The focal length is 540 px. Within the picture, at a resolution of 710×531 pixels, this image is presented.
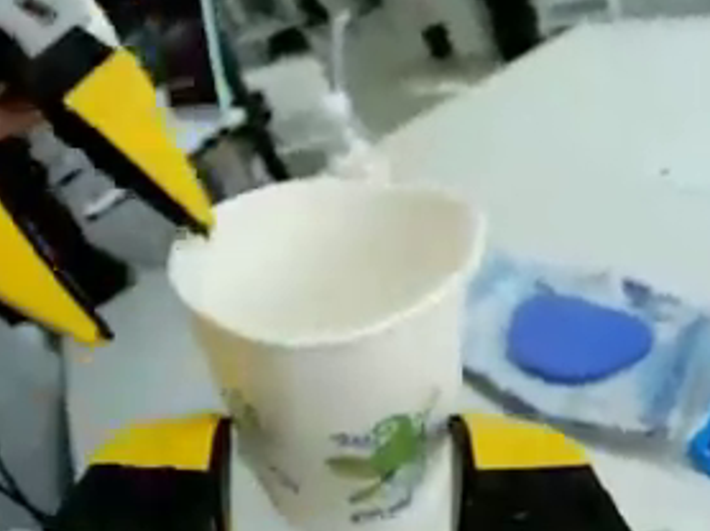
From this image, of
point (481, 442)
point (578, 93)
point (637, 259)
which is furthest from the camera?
point (578, 93)

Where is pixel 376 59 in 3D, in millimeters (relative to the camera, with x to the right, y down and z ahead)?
(201, -1771, 4441)

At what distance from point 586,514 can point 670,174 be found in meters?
0.485

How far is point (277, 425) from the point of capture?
95 millimetres

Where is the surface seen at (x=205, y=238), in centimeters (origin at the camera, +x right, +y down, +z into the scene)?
(-3.4, -0.6, 11.9)

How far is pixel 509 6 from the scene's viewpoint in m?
3.099

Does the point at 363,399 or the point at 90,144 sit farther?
the point at 90,144

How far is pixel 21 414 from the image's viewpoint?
0.456 metres

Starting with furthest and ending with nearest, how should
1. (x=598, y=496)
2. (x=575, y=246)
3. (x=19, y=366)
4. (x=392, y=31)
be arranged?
(x=392, y=31) → (x=19, y=366) → (x=575, y=246) → (x=598, y=496)

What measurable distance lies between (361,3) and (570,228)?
4.417m

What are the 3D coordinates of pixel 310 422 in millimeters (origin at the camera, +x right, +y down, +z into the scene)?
(-8, 28, 94)

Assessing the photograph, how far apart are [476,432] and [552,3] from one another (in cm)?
298.9

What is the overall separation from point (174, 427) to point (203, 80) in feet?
2.387

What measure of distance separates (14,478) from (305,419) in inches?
16.27

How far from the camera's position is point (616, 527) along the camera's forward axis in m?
0.065

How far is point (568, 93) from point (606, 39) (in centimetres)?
29.4

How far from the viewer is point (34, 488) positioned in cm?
37.2

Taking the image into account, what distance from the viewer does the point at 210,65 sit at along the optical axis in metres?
0.701

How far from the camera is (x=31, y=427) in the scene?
17.72 inches

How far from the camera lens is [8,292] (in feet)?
0.318

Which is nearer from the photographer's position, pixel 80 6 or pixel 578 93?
pixel 80 6

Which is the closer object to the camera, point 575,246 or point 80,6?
point 80,6

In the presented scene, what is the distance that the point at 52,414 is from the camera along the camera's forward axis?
1.626 feet
